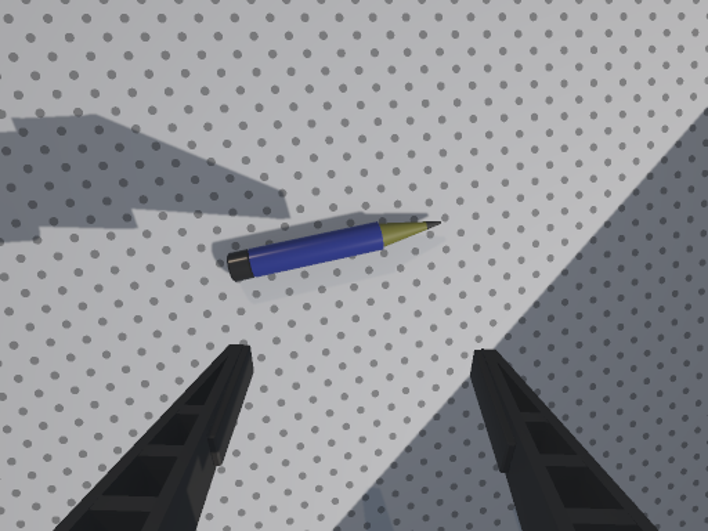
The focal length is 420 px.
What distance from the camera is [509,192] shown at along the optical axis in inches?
9.22

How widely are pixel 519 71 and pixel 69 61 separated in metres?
0.230

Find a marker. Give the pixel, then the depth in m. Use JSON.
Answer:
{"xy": [320, 248], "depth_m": 0.210}

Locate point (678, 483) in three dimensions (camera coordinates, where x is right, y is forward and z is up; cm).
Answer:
(20.5, 26.4, -13.8)

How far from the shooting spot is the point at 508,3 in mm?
224

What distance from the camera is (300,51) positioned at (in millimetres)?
215

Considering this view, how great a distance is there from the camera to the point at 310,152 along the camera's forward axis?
220 mm

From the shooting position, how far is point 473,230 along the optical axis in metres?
0.234

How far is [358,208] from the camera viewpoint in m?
0.226

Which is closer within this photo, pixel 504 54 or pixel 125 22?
pixel 125 22

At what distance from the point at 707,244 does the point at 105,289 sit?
343mm

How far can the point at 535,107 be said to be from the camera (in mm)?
231

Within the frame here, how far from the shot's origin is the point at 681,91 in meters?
0.240

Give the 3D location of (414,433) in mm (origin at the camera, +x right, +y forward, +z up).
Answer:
(35, 242, -97)

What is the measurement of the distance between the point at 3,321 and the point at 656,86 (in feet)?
1.226

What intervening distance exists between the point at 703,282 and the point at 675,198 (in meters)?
0.055
